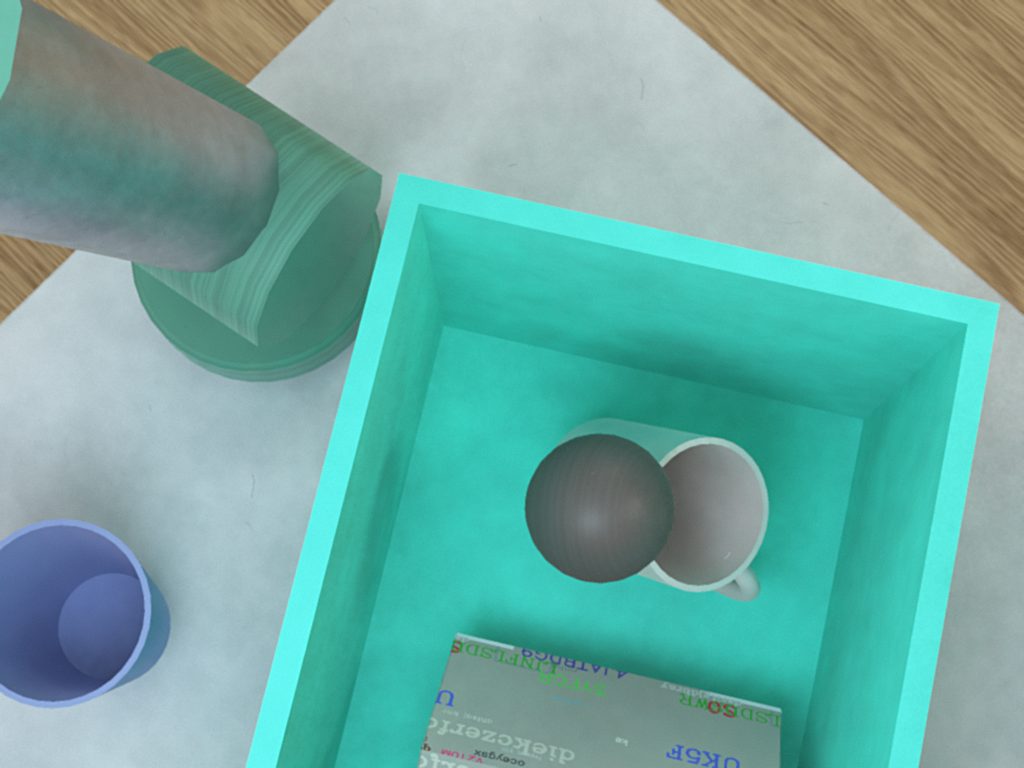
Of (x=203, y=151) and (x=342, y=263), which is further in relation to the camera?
(x=342, y=263)

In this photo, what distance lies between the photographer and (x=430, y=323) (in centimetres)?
84.6

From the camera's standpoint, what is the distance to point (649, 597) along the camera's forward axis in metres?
0.88

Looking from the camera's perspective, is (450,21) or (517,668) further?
(450,21)

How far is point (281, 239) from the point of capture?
29.55 inches

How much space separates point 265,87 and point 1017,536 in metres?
0.49

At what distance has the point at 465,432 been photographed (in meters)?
0.90

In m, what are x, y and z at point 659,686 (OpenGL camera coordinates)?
(0.074, -0.152, -0.825)

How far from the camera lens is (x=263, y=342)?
797 mm

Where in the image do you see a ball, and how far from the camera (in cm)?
[599, 508], 70.0 cm

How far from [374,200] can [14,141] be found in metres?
0.34

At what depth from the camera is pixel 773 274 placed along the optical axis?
693mm

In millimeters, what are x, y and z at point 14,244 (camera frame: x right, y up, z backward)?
(-498, 140, -1643)

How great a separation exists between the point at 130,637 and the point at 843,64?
107.0 centimetres

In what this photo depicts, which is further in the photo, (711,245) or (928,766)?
(928,766)

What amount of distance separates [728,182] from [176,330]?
31.9 cm

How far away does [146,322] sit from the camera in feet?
3.01

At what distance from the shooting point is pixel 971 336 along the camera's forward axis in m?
0.69
